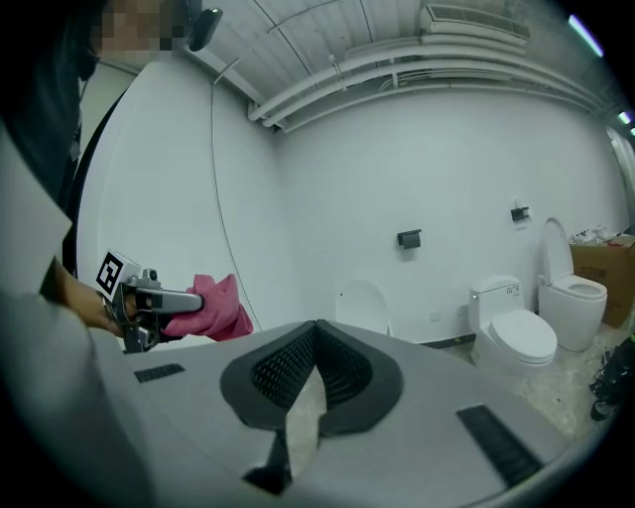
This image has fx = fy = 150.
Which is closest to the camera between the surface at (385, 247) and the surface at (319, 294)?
the surface at (385, 247)
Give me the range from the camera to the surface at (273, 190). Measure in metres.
1.31m
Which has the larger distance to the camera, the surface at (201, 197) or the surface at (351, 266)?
the surface at (351, 266)
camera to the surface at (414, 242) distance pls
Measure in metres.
1.00m
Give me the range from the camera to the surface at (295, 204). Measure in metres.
1.41m
